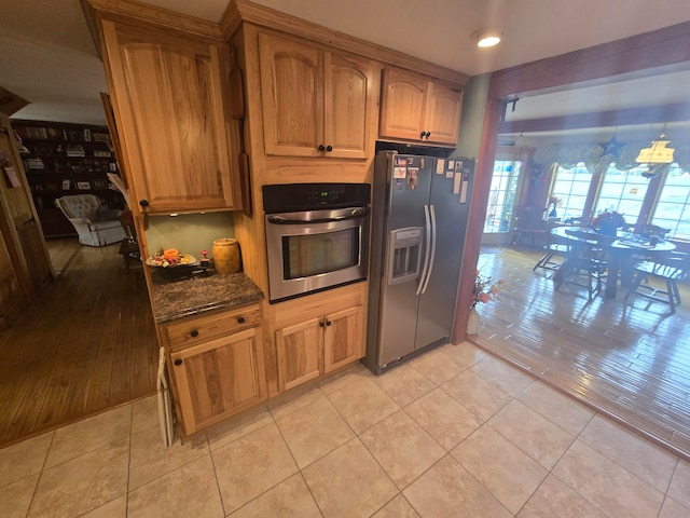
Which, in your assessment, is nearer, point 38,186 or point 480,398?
point 480,398

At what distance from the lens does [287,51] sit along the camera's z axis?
1487 mm

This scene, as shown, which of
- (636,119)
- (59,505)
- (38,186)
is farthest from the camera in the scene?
(38,186)

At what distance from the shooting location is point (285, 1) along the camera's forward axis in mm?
1290

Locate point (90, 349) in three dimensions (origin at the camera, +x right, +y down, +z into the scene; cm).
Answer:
(-232, 82, 260)

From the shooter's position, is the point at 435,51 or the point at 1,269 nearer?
the point at 435,51

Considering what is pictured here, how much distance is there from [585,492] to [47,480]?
2.85 m

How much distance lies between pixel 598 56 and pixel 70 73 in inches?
163

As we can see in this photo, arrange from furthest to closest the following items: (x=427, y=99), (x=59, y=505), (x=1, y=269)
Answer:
(x=1, y=269)
(x=427, y=99)
(x=59, y=505)

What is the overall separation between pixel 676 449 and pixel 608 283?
299 cm

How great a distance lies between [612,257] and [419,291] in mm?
3551

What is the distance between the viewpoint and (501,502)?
4.80 ft

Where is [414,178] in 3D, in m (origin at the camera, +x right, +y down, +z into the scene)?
(0.47, -0.54, 1.94)

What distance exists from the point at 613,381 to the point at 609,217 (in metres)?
3.05

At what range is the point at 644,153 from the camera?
146 inches

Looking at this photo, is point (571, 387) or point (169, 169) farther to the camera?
point (571, 387)

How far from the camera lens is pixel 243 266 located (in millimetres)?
2023

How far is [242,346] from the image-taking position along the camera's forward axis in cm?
173

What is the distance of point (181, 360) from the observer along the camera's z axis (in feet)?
5.06

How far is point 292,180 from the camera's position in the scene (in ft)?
5.49

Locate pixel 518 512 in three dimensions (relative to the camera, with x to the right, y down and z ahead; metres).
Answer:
(0.86, 1.26, 1.42)

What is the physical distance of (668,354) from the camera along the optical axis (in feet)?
8.87

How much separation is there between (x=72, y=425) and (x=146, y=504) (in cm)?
88
